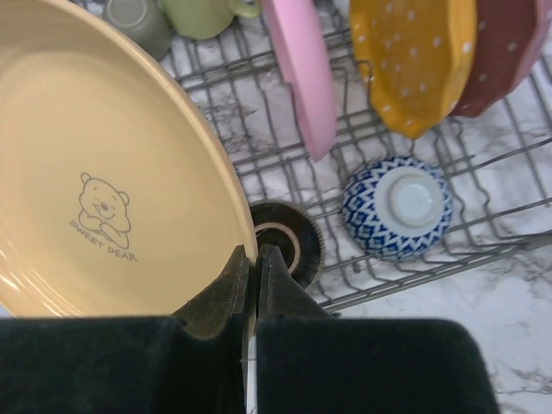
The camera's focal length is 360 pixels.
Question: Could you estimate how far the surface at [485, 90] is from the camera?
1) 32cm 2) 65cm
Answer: 1

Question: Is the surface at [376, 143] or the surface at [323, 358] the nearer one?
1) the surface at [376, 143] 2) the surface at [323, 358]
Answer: 2

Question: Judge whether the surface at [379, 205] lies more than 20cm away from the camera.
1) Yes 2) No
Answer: 1

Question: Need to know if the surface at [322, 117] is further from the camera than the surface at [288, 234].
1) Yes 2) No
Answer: 2

